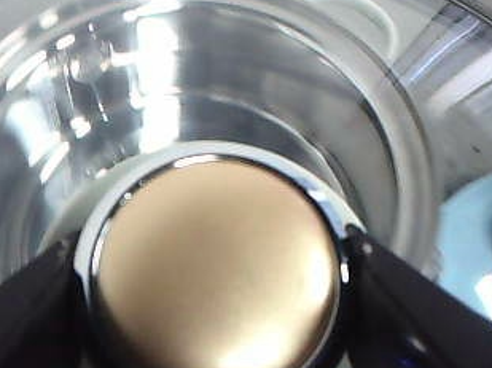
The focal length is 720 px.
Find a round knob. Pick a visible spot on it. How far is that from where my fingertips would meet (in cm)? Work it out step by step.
Where the fingertips would meet: at (213, 250), depth ≈ 13.3 cm
Round knob: at (218, 270), depth ≈ 10.8 cm
Ahead = object depth − fingertip depth = 10.8 − 13.3 = -2.5 cm
Right of the fingertips ≈ 0.1 cm
Down from the fingertips ≈ -0.2 cm
Distance = √(ahead² + right² + down²) = √((-2.5)² + 0.1² + (-0.2)²) = 2.5 cm
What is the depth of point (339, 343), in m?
0.11
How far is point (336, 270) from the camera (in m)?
0.11
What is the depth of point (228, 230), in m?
0.11
